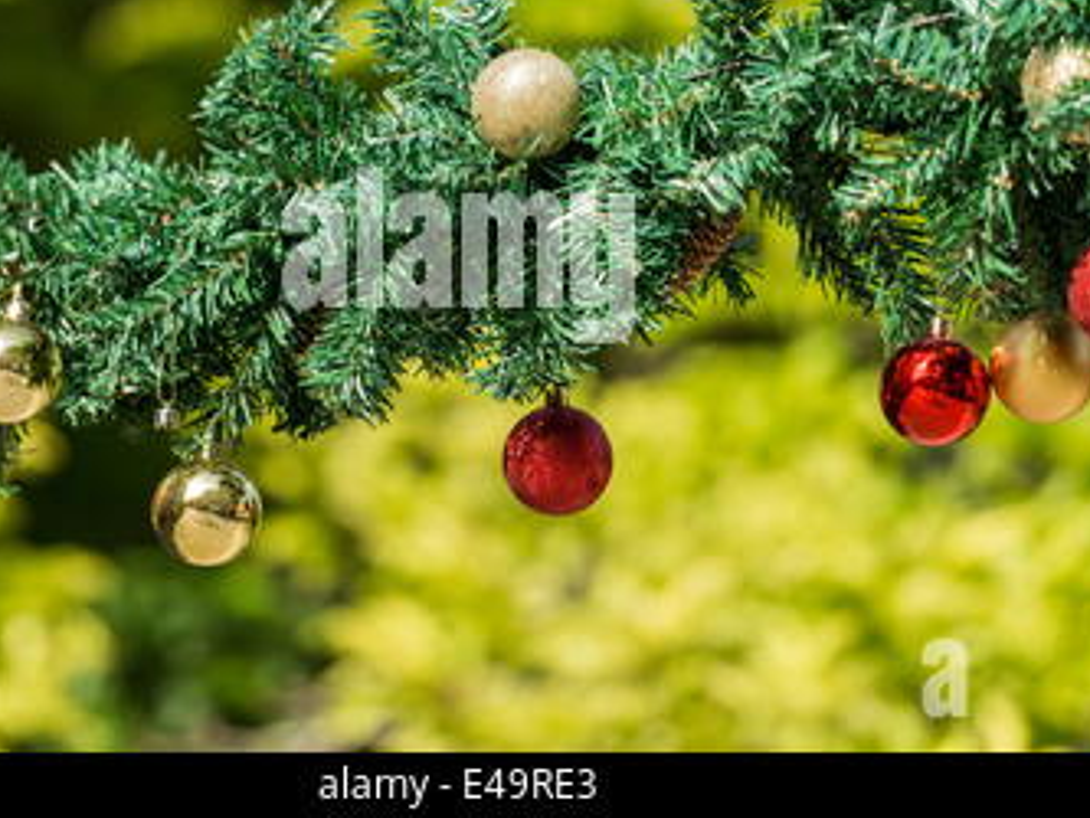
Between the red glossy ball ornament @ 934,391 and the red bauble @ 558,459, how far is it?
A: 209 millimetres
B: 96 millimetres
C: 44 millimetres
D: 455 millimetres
A

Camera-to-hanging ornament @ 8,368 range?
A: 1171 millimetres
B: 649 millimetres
A

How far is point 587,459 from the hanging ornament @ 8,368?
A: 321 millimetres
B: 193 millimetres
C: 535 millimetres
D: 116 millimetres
A

